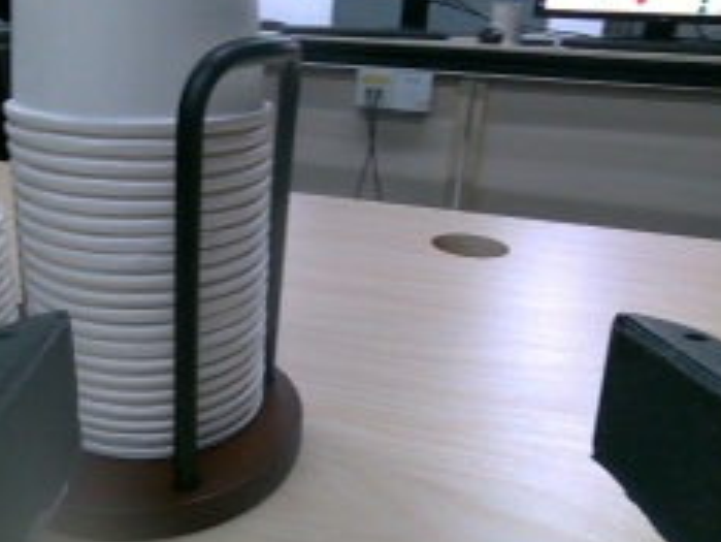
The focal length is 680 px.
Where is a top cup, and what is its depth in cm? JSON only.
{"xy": [131, 1], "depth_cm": 15.5}
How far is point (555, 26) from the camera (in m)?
1.882
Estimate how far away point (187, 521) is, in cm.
18.7
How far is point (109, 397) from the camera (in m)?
0.191
